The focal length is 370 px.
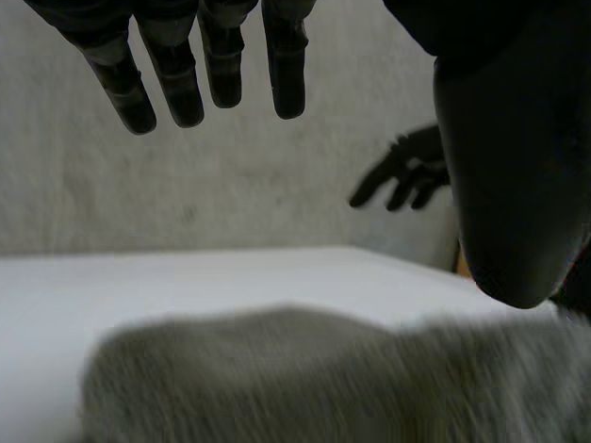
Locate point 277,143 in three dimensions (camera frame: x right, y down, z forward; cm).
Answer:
(-3.7, -16.1, 76.9)

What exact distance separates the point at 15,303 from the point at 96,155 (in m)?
0.254

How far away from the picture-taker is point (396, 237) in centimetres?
107.7

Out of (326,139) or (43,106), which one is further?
(326,139)

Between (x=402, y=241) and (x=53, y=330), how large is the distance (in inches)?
36.53

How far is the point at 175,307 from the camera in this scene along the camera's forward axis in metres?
0.458

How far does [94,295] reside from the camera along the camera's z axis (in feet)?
1.474

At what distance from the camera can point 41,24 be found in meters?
0.498

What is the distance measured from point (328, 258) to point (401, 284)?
0.180 meters

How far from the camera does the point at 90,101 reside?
549mm

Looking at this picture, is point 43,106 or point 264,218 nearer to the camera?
point 43,106

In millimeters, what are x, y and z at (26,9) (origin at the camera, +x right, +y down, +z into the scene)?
(-353, -278, 486)

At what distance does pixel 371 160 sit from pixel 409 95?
0.725ft

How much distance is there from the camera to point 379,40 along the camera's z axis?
2.918 ft

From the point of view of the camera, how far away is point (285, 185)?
2.623ft

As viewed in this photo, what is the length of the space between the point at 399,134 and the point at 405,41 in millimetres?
234

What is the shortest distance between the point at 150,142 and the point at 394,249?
738 mm

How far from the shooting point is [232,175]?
2.353 ft

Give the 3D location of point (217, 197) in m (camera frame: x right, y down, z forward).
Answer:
(-0.149, -0.046, 0.705)

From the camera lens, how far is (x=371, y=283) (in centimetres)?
65.9

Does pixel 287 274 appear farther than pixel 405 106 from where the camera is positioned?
No
